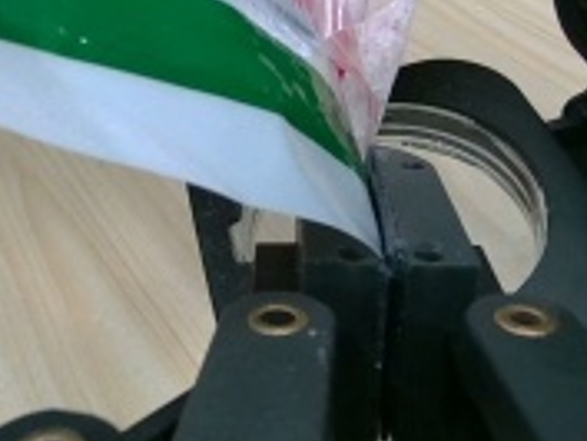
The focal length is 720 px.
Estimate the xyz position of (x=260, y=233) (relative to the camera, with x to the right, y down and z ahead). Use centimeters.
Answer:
(-0.5, 0.2, 11.4)

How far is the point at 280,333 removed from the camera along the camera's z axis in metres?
0.073

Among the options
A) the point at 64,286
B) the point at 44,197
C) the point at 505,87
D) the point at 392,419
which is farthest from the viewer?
the point at 44,197

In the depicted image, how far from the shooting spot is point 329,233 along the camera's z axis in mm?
88

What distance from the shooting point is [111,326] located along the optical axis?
0.732ft

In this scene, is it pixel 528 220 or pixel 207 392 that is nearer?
pixel 207 392

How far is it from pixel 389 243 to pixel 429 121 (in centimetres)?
7.3

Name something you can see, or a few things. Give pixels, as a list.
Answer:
- small round clear jar (499, 160)

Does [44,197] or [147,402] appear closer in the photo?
[147,402]

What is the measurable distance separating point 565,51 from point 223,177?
239mm

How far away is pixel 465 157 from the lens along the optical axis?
6.09 inches

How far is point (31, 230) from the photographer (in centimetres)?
25.0

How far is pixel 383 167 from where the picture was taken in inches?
4.36

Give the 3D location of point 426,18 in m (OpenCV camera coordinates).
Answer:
(0.057, -0.087, 0.305)

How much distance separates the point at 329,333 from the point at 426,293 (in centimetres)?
1.4

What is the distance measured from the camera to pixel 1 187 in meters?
0.265

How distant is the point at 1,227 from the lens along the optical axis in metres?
0.252

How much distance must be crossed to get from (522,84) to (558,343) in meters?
0.222
